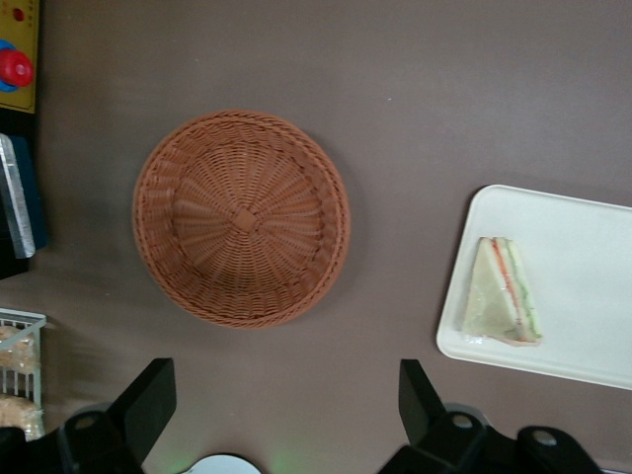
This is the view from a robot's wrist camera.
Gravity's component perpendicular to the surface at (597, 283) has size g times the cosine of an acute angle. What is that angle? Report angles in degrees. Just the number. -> 0
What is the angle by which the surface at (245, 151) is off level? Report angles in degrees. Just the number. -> 9
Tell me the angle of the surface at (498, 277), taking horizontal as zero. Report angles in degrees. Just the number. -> 5
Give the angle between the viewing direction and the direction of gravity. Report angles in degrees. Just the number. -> 12
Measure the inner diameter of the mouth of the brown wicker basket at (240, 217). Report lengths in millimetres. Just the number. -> 274
